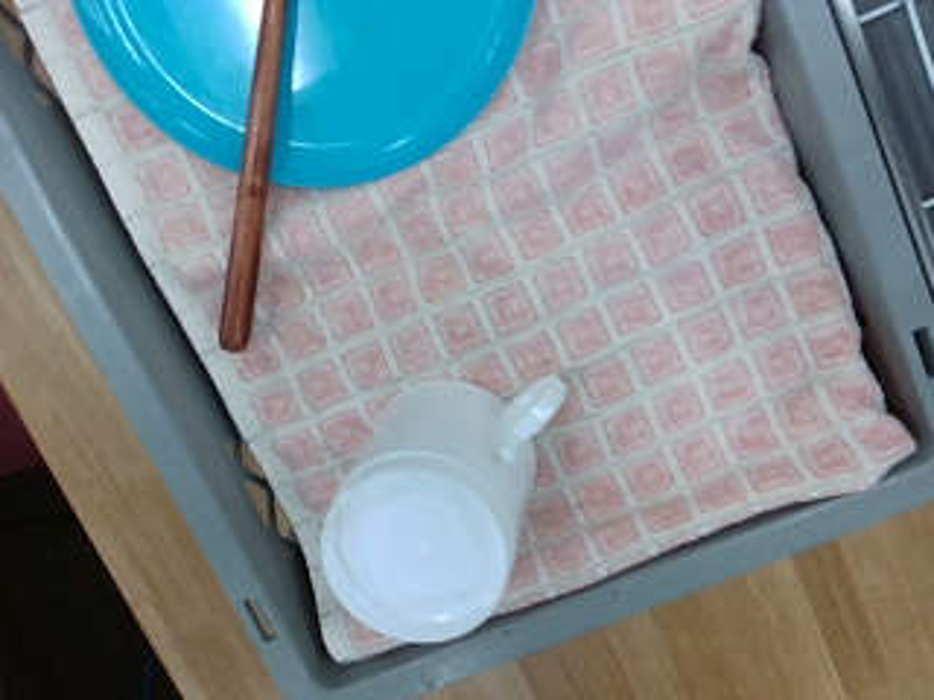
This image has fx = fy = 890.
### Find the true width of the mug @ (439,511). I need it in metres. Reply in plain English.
I'd put it at 0.062 m.

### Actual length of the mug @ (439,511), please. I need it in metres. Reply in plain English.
Roughly 0.103 m at its longest.

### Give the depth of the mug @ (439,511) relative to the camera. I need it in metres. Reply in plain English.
Depth: 0.301 m.

